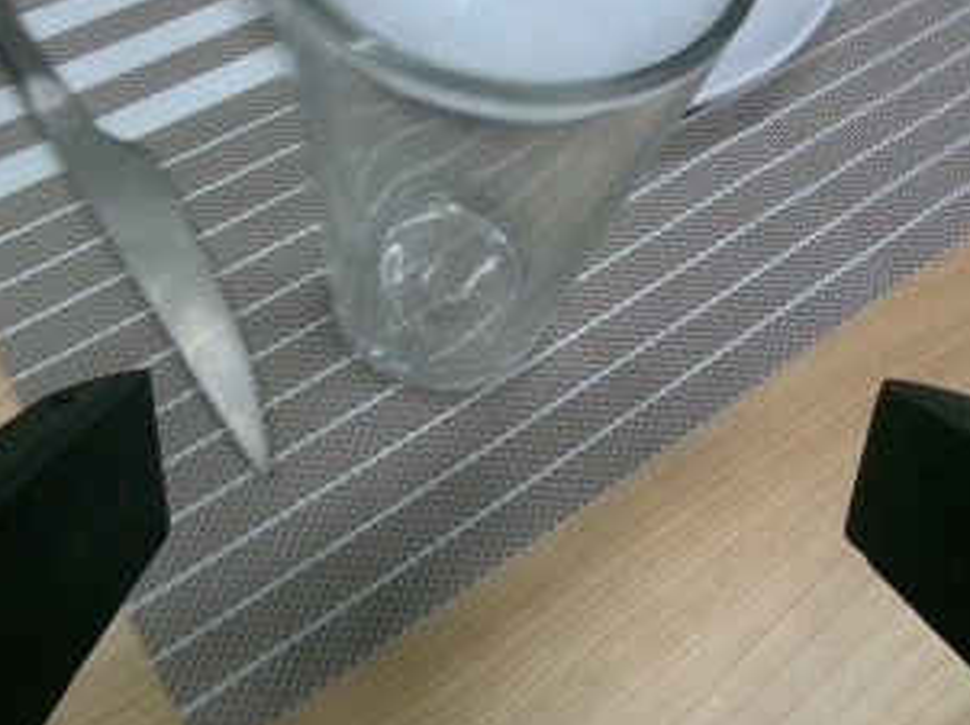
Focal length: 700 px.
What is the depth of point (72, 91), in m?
0.199
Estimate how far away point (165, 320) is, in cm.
17.5
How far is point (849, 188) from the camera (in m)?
0.211
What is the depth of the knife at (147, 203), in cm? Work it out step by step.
True size ≈ 2.1 cm
Opposite edges: (104, 231), (172, 188)
Size in the image = sqrt((172 - 104)^2 + (231 - 188)^2) = 80 px
Depth = focal length * true size / size in the image = 700 * 2.1 / 80 = 18.4 cm
